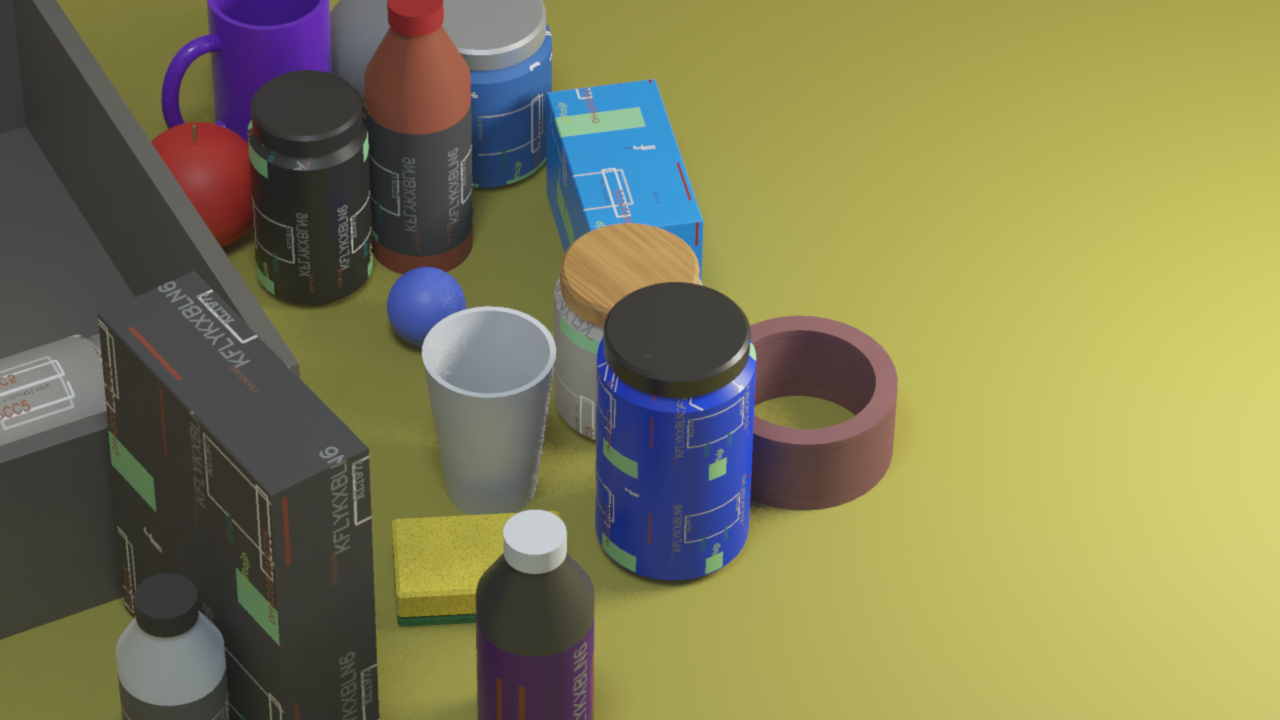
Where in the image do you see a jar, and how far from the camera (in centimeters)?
(310,187), 235.1 centimeters

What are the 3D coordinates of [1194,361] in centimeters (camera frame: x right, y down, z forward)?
(30.1, 0.1, 239.3)

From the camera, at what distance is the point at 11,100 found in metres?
2.503

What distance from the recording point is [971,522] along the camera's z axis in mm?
2300

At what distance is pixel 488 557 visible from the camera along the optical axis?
7.358 feet

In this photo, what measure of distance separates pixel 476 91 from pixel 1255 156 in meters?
0.451

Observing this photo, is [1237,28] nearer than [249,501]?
No

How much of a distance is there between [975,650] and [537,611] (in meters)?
0.257

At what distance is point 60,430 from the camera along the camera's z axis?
7.114ft

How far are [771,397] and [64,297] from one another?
39.2 cm

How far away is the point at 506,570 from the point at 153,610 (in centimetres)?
16.8

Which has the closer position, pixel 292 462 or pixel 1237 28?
pixel 292 462

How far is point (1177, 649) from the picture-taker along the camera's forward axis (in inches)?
88.01

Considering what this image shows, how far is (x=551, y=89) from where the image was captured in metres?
2.480

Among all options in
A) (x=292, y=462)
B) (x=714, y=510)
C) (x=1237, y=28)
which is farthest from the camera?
(x=1237, y=28)

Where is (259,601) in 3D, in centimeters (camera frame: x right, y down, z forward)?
(-18.0, 11.4, 208.3)

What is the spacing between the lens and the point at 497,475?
2272 mm

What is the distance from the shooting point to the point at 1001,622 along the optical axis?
7.374 feet
